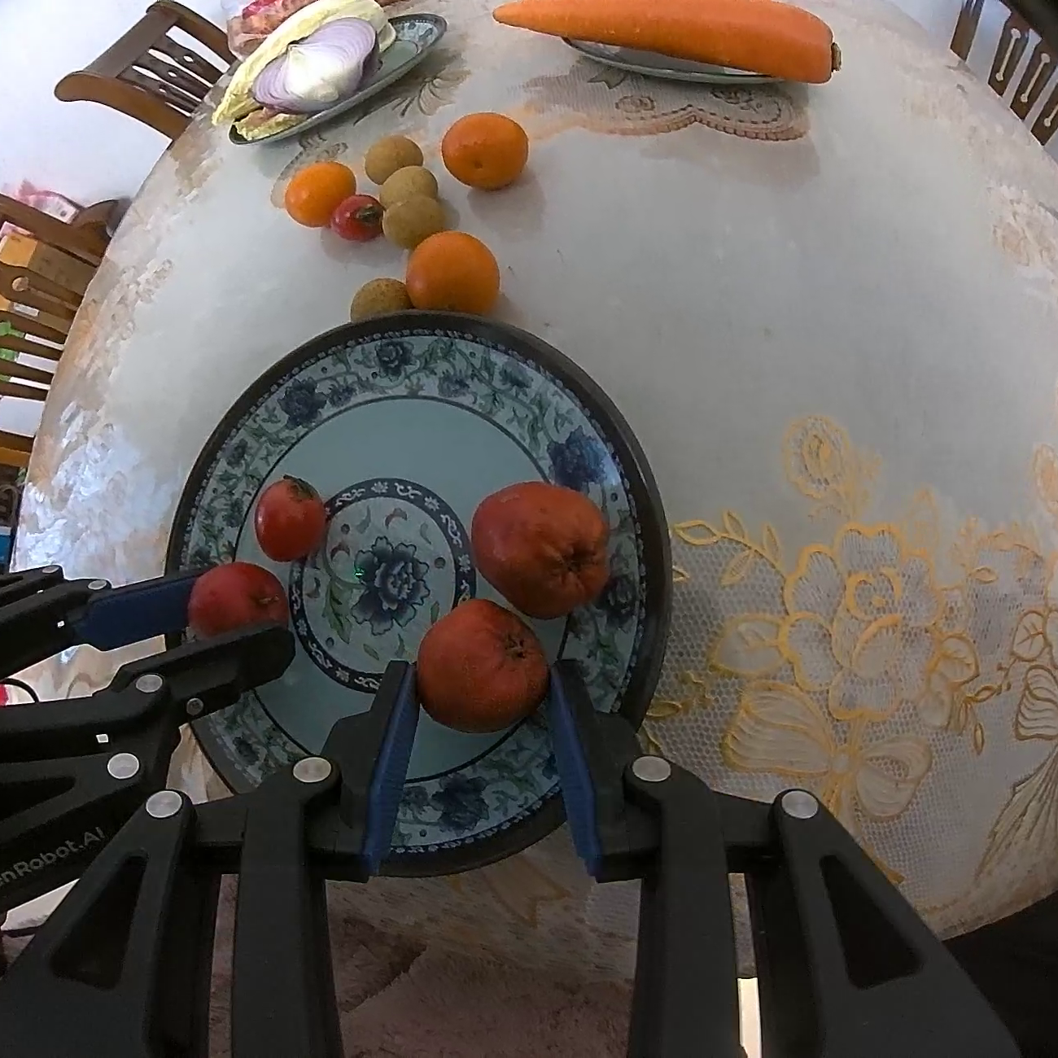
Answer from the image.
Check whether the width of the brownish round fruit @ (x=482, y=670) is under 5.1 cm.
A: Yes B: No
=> A: Yes
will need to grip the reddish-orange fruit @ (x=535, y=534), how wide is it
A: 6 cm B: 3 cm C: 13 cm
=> B: 3 cm
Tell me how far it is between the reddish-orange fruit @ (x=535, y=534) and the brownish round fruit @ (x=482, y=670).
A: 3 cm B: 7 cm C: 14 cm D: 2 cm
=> A: 3 cm
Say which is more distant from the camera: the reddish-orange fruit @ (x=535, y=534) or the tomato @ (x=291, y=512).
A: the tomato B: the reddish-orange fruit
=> A: the tomato
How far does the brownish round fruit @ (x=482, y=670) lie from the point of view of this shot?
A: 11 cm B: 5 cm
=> A: 11 cm
